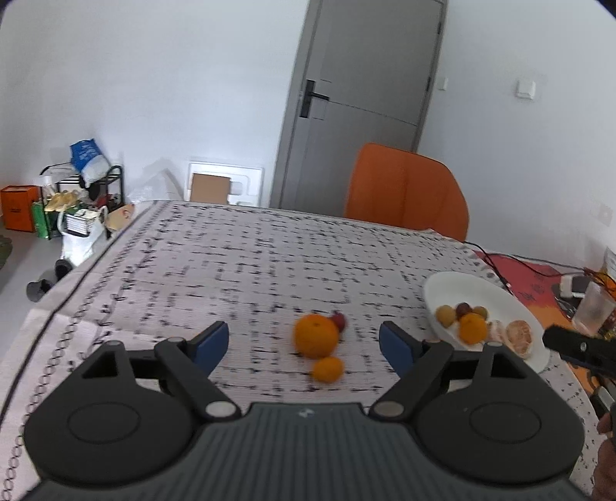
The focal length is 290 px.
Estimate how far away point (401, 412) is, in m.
0.058
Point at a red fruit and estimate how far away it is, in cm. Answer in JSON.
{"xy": [337, 317], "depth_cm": 28.0}
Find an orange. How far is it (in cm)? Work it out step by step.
Position in the image: (315, 333)
Endpoints: (293, 336), (338, 336)
Size in pixels = 338 − 293 = 45 px
Physical size ≈ 4.0 cm
Distance from the camera = focal length × physical size ÷ size in pixels = 290 × 4.0 ÷ 45 = 25.8 cm
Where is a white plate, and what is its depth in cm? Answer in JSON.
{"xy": [447, 288], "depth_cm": 36.5}
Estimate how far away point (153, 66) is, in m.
1.235
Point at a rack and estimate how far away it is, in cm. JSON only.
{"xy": [114, 174], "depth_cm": 147.8}
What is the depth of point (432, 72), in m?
1.433
